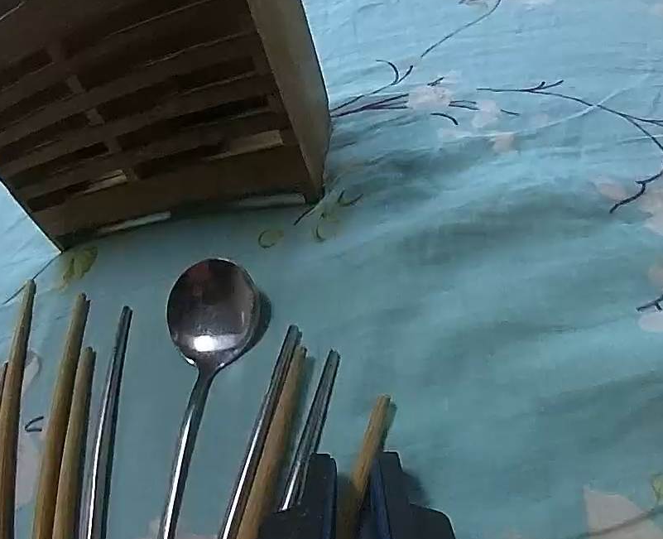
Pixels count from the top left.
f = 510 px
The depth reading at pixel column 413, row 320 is 15.1 cm.
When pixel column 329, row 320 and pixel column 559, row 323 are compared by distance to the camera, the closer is pixel column 559, row 323.
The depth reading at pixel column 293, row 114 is 17.8 cm.
